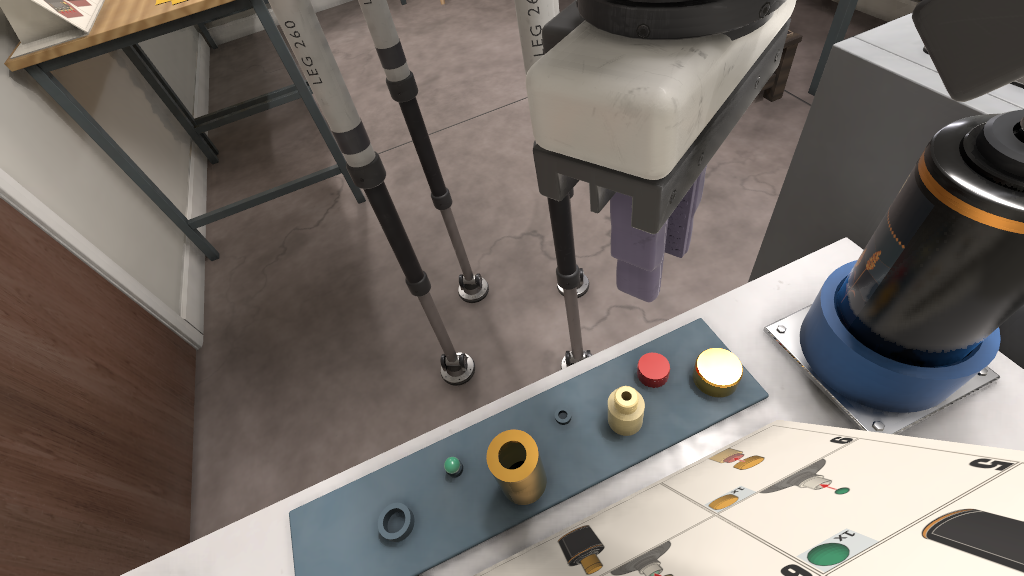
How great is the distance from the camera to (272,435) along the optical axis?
1.308 meters

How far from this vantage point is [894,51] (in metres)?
0.432

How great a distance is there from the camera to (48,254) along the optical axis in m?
1.103

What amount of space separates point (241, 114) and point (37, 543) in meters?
1.854

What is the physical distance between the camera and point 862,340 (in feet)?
1.153

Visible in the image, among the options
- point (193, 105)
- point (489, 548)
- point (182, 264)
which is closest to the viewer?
point (489, 548)

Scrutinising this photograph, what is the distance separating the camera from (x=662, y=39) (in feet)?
0.436

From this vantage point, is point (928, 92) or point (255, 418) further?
point (255, 418)

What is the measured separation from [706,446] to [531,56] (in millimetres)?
509

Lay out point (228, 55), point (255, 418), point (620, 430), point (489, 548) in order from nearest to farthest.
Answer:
point (489, 548) → point (620, 430) → point (255, 418) → point (228, 55)

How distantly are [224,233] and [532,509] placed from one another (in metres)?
1.965

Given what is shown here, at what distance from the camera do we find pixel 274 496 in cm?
120.0

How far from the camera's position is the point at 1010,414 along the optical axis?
0.360 meters

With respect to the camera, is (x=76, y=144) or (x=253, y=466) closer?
(x=253, y=466)

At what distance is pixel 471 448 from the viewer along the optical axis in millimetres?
404

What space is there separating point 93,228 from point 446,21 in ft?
7.347

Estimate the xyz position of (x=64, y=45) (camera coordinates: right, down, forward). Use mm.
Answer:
(-1136, -615, 1212)

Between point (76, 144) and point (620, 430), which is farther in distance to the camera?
point (76, 144)

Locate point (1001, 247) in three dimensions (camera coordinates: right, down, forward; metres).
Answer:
(0.256, -0.021, 0.250)

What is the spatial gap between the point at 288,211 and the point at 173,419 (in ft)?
3.031

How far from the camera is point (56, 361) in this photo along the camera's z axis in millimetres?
1002

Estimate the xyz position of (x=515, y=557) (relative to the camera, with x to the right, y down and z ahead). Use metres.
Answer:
(0.003, 0.193, 0.343)

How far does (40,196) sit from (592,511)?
4.881ft
